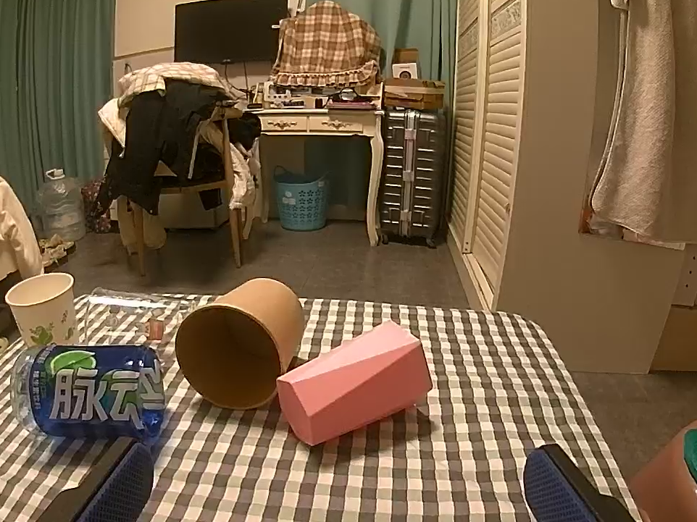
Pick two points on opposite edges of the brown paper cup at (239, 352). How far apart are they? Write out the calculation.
True size ≈ 10.6 cm
Edges: (188, 381), (303, 316)
Apparent size = √((303 - 188)² + (381 - 316)²) = 132 px
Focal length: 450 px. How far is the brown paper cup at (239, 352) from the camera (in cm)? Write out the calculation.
Distance from the camera = focal length × true size / apparent size = 450 × 10.6 / 132 = 36.1 cm
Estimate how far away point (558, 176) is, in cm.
100.8
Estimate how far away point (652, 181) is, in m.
0.909
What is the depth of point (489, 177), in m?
1.617
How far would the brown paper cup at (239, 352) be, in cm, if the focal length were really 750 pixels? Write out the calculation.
Distance from the camera = focal length × true size / apparent size = 750 × 10.6 / 132 = 60.2 cm
